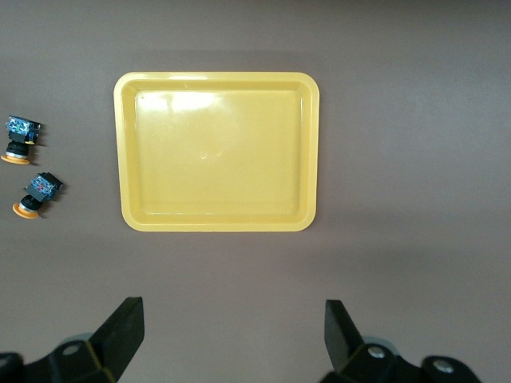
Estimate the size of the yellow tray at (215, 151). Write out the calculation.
Actual size ≈ 33.2 cm
Edge pixels: (117, 152), (317, 152)
Size in pixels = 317 − 117 = 200 px
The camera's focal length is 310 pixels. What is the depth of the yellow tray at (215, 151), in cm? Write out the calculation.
Distance from the camera = focal length × actual size / size in pixels = 310 × 33.2 / 200 = 51.5 cm
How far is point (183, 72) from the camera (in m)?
0.493
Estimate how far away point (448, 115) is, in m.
0.530
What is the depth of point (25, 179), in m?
0.547
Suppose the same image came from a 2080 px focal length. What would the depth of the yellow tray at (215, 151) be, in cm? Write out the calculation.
Distance from the camera = focal length × actual size / size in pixels = 2080 × 33.2 / 200 = 345.3 cm
